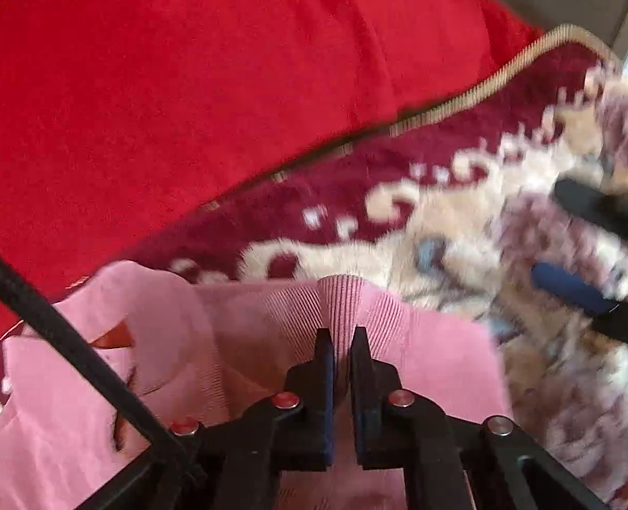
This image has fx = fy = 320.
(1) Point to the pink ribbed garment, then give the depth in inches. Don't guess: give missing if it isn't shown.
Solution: (243, 339), 6 inches
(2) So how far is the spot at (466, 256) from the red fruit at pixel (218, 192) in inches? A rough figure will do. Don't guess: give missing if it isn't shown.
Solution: missing
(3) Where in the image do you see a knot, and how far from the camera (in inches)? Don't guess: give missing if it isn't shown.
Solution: missing
